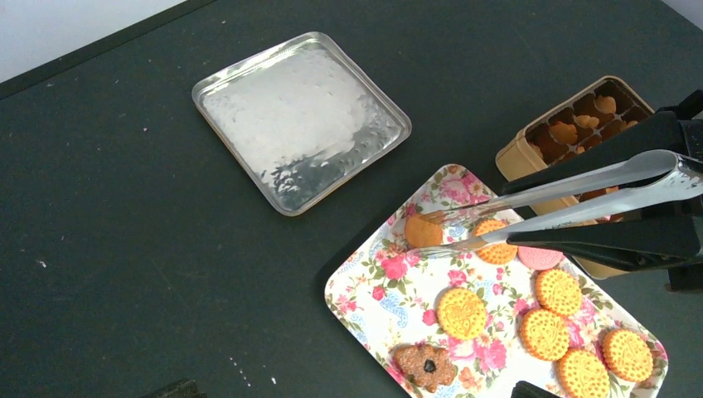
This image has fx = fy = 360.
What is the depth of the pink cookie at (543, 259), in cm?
36.9
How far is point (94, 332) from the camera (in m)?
0.300
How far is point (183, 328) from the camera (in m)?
0.312
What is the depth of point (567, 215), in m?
0.197
